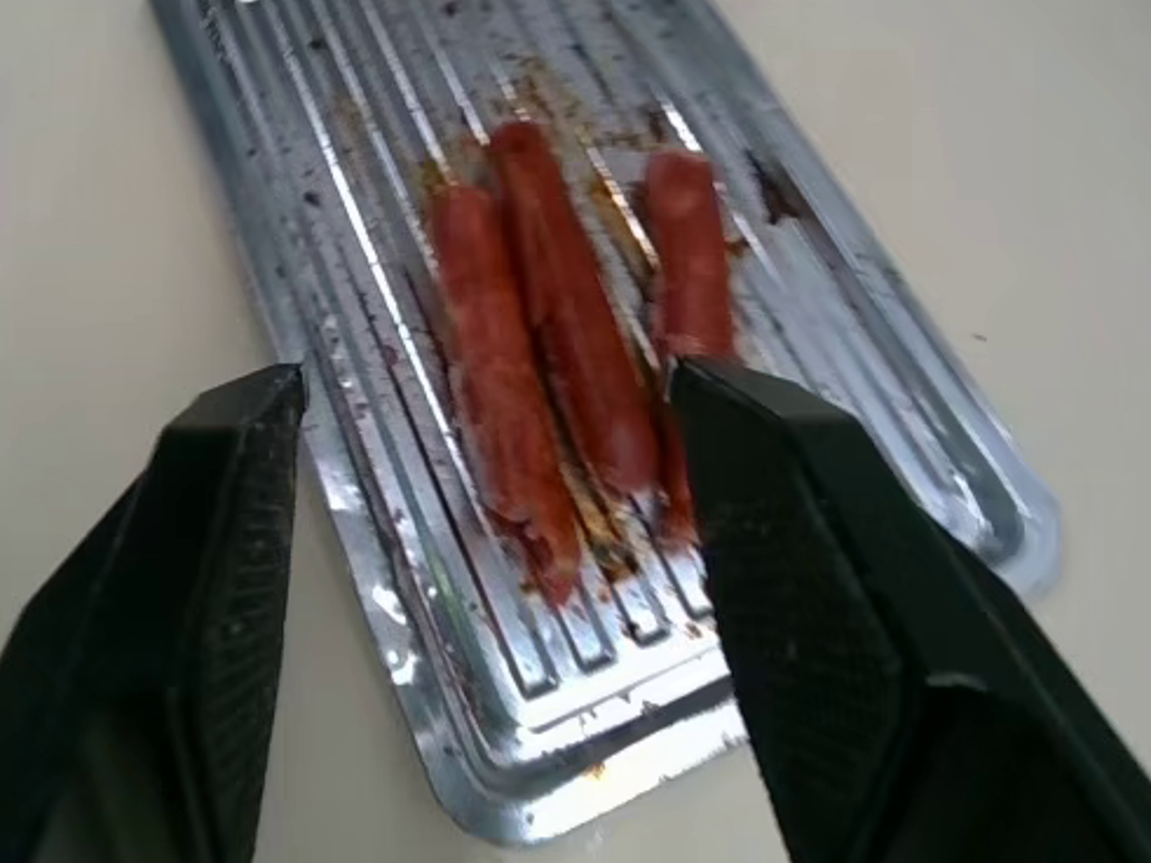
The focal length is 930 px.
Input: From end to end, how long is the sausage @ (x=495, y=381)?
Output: ~9.3 centimeters.
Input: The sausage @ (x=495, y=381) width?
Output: ~1.7 centimeters.
